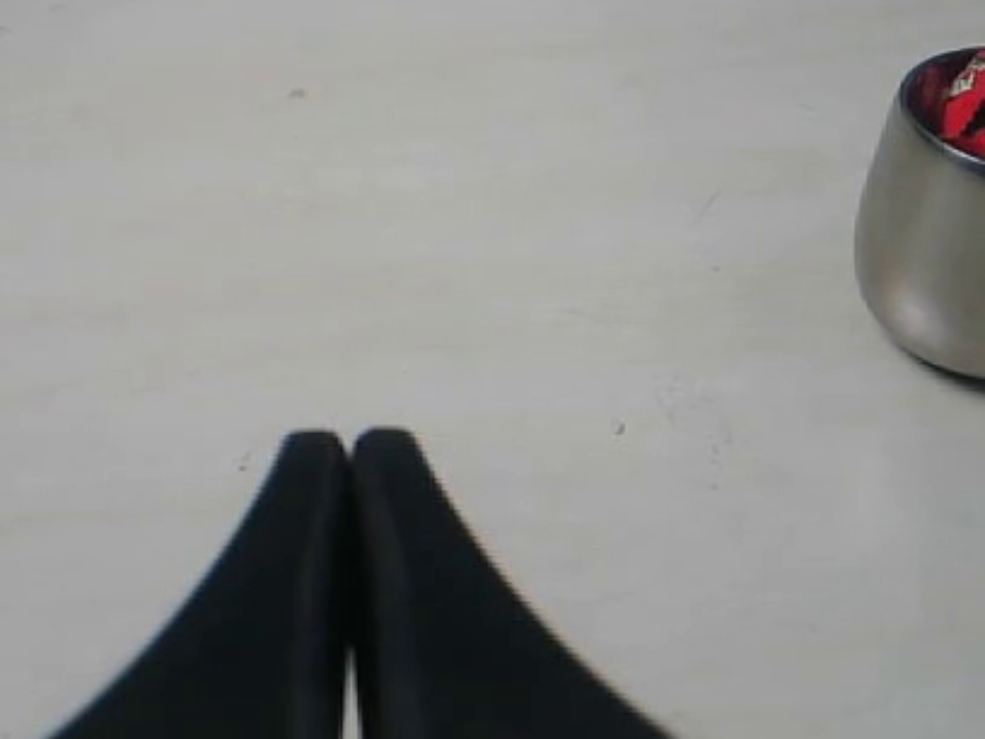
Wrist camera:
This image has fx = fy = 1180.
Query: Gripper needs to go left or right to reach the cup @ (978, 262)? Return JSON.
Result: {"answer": "right"}
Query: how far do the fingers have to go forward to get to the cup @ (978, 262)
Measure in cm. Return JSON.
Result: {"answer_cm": 20.8}
